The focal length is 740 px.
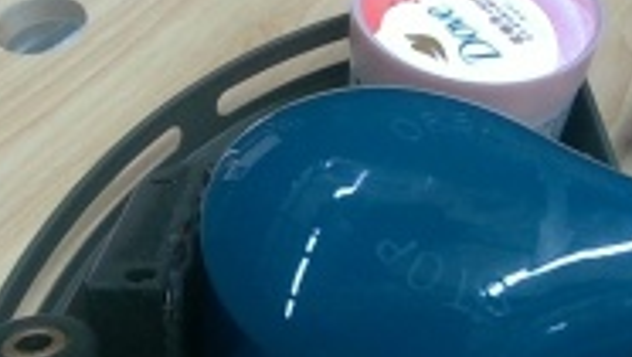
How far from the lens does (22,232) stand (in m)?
0.30

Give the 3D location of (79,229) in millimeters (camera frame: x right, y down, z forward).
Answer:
(-95, 21, 291)

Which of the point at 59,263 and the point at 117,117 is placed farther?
the point at 117,117

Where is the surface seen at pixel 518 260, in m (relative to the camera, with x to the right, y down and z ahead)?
(0.019, 0.008, 0.072)

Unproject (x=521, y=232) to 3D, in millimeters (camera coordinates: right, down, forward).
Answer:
(20, 5, 73)

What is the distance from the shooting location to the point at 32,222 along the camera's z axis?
12.09 inches

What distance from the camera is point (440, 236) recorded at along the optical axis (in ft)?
0.24

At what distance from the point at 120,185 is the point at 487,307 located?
0.845 feet

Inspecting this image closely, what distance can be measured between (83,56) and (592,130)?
24.6cm

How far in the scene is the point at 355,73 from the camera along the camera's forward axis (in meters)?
0.30

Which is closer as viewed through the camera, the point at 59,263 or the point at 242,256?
the point at 242,256

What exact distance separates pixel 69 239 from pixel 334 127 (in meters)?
0.23

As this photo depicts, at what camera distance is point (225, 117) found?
1.090 ft

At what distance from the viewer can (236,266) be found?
0.248ft

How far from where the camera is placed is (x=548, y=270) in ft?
0.23

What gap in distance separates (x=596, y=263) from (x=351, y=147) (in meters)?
0.03

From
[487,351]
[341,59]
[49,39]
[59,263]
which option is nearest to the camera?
[487,351]

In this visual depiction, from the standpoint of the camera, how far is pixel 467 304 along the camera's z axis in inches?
2.75

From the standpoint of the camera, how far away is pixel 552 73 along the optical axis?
26.5 cm

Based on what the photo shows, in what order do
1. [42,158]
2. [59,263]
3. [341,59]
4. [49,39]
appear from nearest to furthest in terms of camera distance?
[59,263]
[42,158]
[341,59]
[49,39]

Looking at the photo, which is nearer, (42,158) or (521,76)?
(521,76)

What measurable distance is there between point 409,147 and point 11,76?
33.4cm
